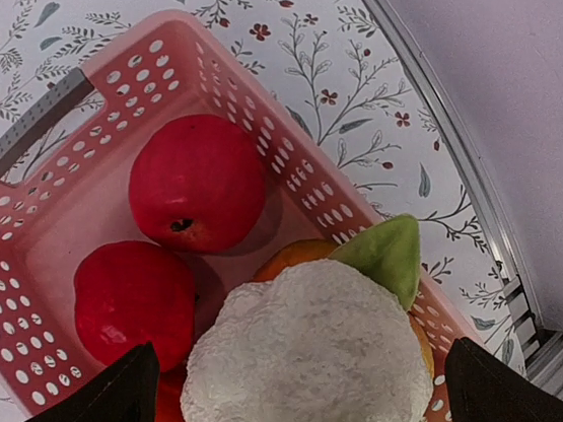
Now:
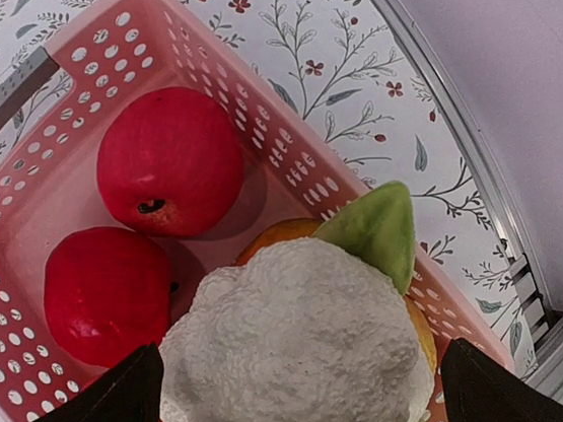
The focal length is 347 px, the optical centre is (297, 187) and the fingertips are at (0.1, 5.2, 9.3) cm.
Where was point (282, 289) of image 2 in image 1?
[307, 304]
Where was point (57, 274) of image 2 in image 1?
[88, 283]
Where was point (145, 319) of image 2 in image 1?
[173, 327]
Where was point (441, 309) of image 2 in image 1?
[439, 325]
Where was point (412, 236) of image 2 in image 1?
[418, 261]
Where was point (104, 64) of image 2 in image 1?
[135, 86]
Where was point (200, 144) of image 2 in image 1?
[230, 171]
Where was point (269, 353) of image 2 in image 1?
[297, 358]
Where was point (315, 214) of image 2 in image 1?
[327, 235]
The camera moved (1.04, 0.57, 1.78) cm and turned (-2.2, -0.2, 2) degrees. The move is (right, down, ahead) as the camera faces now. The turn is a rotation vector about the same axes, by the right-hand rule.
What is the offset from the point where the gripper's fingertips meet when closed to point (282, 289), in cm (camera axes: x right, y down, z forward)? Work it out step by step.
Same point in image 1: (307, 304)
Lens distortion: small
Without the rotation = (307, 304) rotated by (2.2, 0.2, -2) degrees = (312, 289)
Shift in x = 312 - 282 = 30 px
Pixels from centre = 312 - 297 = 15 px
Depth = (focal length × move right - pixels from centre × move ahead) / shift = (347 × 1.04 - 15 × 1.78) / 30 = (360.88 - 26.7) / 30 = 334.18 / 30 = 11.1 cm
Right of the camera = (x - centre x) × depth / focal length = (282 - 297) × 11.1 / 347 = -0.5 cm
Down from the camera = (y - centre y) × depth / focal length = (289 - 187) × 11.1 / 347 = 3.3 cm
From the fingertips = (right, down, depth) - fingertips = (-0.5, 3.3, 11.1) - (0.1, 5.2, 9.3) = (-0.6, -1.9, 1.8) cm
Between the fingers? no
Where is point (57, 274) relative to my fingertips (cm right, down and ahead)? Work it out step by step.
Same point in image 1: (88, 283)
Lens distortion: too large to triangulate
Estimated depth ≈ 13.1 cm
Right of the camera ≈ -11.2 cm
Down from the camera ≈ 4.0 cm
From the fingertips = (right, down, depth) - fingertips = (-11.2, 4.0, 13.1) - (0.1, 5.2, 9.3) = (-11.3, -1.2, 3.8) cm
Between the fingers? no
